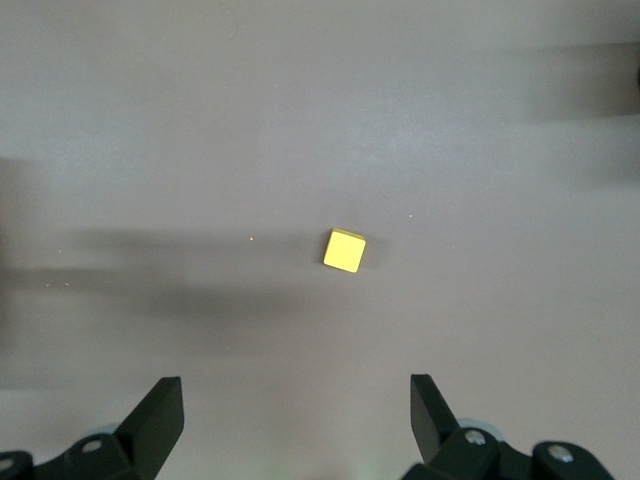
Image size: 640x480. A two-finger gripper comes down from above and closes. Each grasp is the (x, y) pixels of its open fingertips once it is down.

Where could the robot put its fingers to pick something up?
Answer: [[321, 241], [366, 254]]

